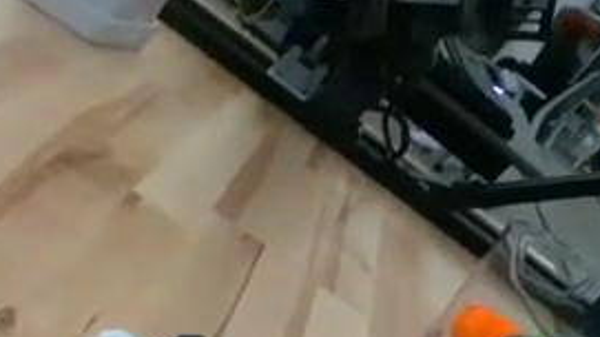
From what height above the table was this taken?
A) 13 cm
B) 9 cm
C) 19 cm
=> C
